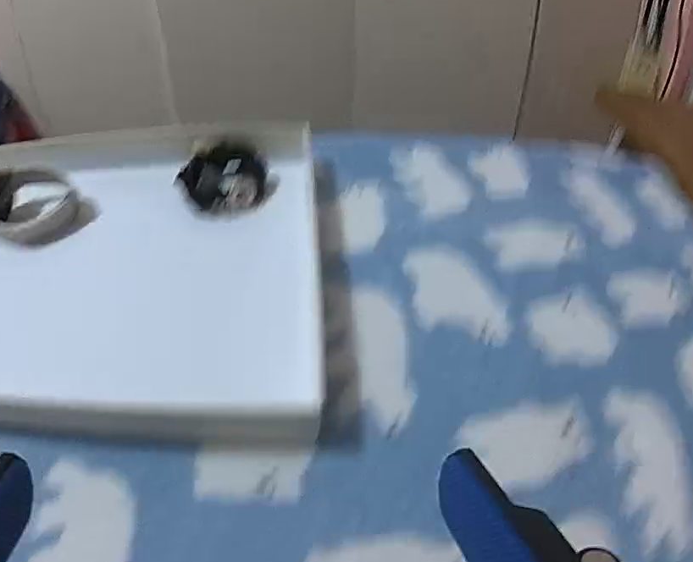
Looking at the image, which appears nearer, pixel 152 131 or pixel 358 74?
pixel 152 131

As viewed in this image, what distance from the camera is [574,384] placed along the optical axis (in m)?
0.273

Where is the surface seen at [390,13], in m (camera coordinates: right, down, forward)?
(0.115, -0.551, 0.981)

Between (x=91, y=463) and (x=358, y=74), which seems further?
(x=358, y=74)

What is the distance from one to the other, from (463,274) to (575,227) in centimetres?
11.6

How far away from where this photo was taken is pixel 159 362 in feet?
0.864

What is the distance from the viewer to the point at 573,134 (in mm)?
1228

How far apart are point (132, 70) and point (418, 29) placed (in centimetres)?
61.6

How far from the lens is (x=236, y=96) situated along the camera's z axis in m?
1.073

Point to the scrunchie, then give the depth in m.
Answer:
(222,183), 0.351 m

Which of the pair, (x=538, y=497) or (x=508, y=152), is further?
(x=508, y=152)

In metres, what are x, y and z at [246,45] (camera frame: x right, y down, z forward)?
(-0.189, -0.493, 0.992)

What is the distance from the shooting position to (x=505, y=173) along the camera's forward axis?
1.336ft

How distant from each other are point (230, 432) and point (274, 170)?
224 mm

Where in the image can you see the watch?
(29,206)

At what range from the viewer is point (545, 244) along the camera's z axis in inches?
13.75

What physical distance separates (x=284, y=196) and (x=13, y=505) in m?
0.306

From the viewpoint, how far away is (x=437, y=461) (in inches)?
9.44

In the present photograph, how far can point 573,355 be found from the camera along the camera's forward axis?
0.287 meters
